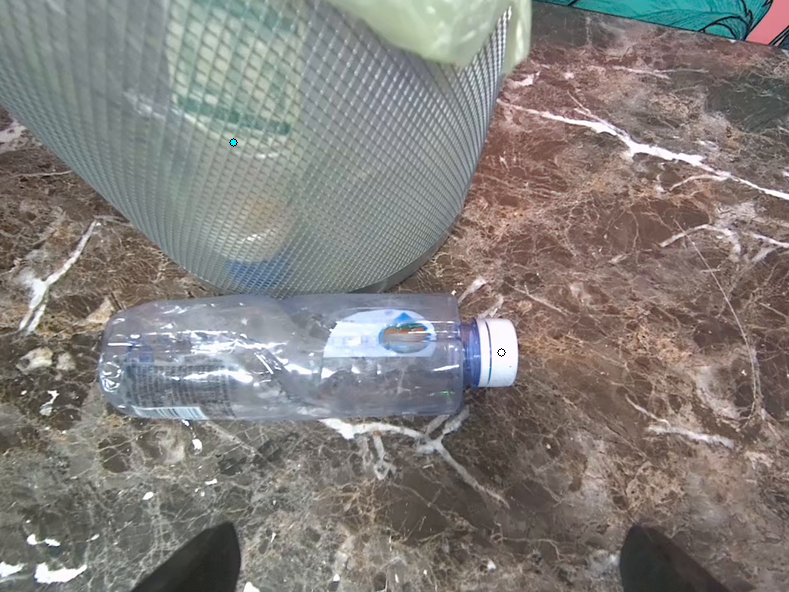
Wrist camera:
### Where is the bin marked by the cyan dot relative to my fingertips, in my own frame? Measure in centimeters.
Move the gripper 5.7cm left, 7.9cm up and 7.0cm forward.

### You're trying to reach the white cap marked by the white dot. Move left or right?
Pretty sure it's right.

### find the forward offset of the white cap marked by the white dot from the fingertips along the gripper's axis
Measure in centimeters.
Roughly 9.7cm ahead of the tips.

